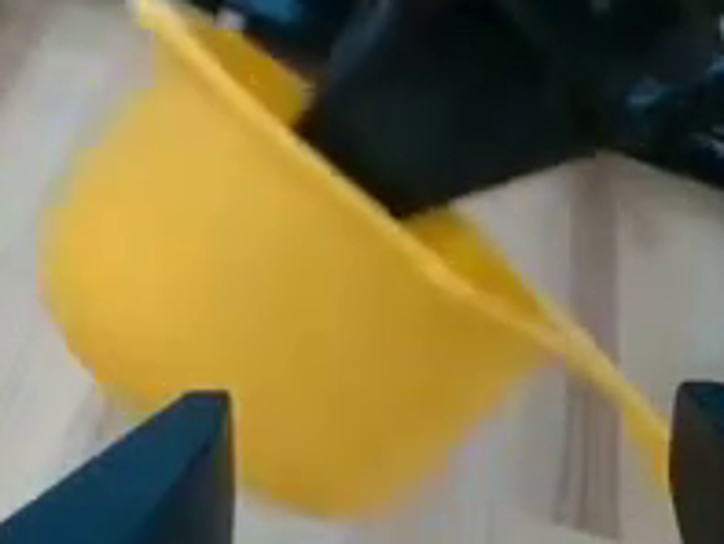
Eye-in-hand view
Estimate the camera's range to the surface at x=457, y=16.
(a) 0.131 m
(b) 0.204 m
b
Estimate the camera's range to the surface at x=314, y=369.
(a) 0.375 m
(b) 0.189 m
b
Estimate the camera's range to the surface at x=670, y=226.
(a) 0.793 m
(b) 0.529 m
b
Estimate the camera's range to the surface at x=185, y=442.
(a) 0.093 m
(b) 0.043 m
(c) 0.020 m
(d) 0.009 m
a
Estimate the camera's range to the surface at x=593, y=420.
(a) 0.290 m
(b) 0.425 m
b
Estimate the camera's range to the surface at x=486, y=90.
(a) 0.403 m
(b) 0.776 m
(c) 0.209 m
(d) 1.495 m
c
